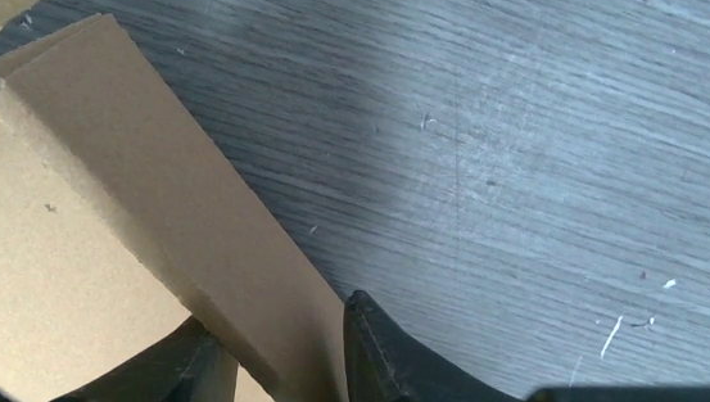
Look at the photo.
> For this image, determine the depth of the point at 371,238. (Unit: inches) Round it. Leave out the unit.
7
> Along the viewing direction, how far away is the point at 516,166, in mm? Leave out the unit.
166
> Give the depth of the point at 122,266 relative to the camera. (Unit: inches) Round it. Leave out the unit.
6
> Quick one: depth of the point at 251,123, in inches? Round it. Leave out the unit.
6
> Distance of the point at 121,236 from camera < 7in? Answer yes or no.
Yes.
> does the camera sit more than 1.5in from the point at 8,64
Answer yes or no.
Yes.
